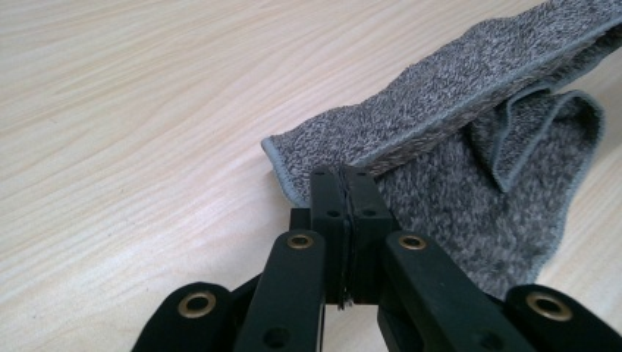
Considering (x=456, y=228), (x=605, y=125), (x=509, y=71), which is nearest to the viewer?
(x=509, y=71)

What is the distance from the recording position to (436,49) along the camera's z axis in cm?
26.6

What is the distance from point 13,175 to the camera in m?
0.193

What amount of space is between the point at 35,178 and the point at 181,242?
0.105 m

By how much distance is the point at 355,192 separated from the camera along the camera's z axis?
0.094 meters

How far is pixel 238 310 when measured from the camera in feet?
0.209

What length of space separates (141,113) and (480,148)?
0.227 meters

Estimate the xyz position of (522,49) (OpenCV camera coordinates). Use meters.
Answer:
(0.104, -0.063, 0.156)

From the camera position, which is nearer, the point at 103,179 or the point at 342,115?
the point at 342,115

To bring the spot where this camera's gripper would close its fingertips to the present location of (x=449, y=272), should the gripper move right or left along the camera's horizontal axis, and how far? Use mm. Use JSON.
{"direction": "right", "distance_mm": 18}

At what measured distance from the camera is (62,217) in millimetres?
180

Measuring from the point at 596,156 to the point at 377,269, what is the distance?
0.726ft

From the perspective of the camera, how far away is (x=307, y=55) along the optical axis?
257mm

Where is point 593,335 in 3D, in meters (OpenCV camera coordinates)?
(0.046, 0.026, 0.052)

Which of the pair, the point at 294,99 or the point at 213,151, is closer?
the point at 213,151

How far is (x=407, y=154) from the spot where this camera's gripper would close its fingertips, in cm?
6.5

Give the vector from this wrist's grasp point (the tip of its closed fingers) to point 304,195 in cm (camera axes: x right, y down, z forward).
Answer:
(-1.3, 0.2, 3.3)

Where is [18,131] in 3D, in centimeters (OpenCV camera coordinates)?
(-19.5, -3.0, 21.1)

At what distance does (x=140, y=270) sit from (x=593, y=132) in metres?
0.292

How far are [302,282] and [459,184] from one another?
6.32 inches

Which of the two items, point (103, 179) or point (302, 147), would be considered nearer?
point (302, 147)

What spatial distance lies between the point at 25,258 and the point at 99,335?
0.062 m

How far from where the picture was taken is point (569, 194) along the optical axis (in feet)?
0.632

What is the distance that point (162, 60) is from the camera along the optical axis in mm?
250

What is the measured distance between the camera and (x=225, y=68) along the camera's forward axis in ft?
0.812

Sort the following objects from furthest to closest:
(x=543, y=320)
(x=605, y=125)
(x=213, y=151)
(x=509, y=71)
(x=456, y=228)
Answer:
(x=605, y=125)
(x=213, y=151)
(x=456, y=228)
(x=509, y=71)
(x=543, y=320)

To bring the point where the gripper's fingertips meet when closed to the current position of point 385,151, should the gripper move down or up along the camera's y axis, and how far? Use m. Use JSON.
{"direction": "up", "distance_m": 0.019}
